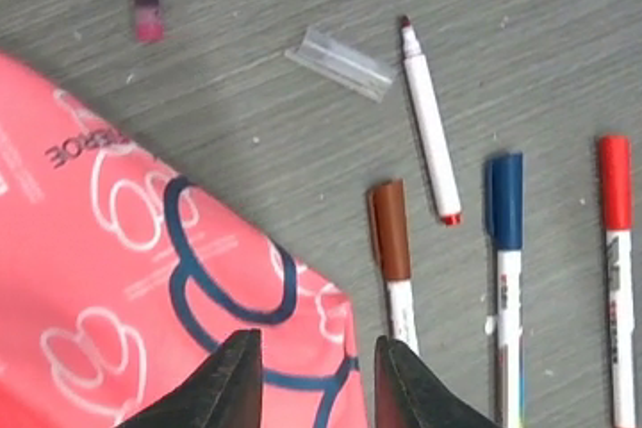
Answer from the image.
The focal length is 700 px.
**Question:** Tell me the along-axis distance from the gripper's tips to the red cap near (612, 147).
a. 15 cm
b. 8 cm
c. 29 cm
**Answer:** a

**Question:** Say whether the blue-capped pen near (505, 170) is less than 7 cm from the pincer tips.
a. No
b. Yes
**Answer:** a

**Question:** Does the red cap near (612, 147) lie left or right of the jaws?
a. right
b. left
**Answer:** a

